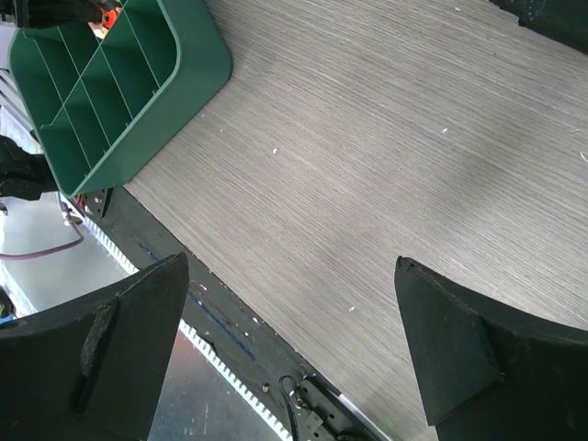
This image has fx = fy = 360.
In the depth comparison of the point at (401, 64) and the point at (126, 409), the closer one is the point at (126, 409).
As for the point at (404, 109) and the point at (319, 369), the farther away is the point at (319, 369).
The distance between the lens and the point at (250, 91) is 0.392 metres.
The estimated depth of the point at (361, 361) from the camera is 0.379 metres.
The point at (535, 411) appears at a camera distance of 0.065 metres.
